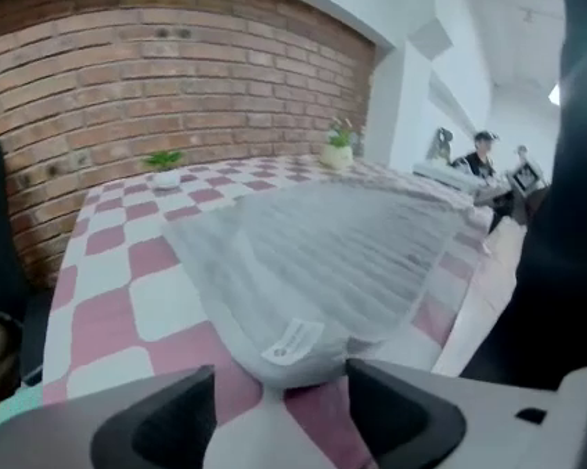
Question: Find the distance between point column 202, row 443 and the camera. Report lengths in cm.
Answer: 6.8 cm

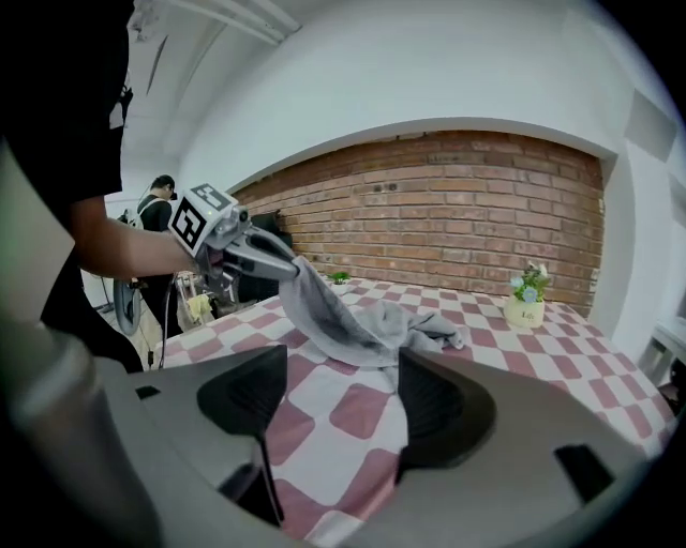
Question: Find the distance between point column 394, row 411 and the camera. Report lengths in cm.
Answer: 17.9 cm

